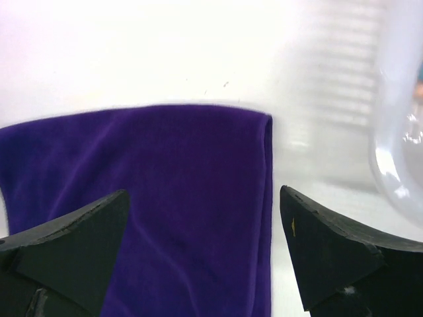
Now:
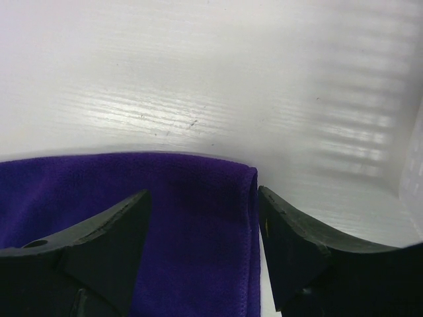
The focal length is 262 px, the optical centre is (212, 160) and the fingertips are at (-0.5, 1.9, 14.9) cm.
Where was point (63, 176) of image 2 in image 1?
[122, 124]
